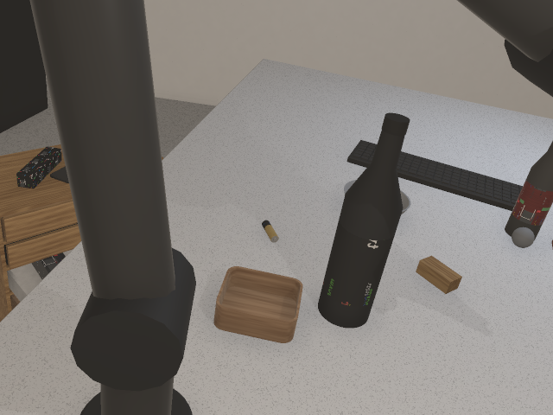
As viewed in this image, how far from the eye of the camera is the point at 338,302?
0.73 meters

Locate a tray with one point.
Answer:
(260,301)

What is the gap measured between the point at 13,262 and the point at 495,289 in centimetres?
119.6

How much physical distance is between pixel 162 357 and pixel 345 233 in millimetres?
333

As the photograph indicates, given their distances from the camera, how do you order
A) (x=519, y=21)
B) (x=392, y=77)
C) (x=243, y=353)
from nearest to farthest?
1. (x=519, y=21)
2. (x=243, y=353)
3. (x=392, y=77)

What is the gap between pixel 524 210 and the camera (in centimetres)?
101.5

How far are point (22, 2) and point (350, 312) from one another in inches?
102.11

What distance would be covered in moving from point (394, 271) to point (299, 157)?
43.1 centimetres

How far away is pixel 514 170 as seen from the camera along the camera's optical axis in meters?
1.36

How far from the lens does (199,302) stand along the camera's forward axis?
2.436 feet

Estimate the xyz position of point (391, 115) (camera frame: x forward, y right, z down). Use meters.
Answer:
(0.630, 0.138, -0.110)

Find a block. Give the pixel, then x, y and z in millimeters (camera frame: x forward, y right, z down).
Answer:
(438,274), at (852, 262, 108)

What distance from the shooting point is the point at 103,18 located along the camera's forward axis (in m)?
0.30

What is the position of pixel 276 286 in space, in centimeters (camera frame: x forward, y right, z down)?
(77.0, 0.1, 11.5)

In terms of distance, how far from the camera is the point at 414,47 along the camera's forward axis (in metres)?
3.31

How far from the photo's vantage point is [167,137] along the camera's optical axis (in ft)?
9.69

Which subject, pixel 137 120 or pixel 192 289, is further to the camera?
pixel 192 289

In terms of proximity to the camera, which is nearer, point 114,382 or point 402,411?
point 114,382

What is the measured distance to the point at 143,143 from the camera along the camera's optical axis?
354 millimetres
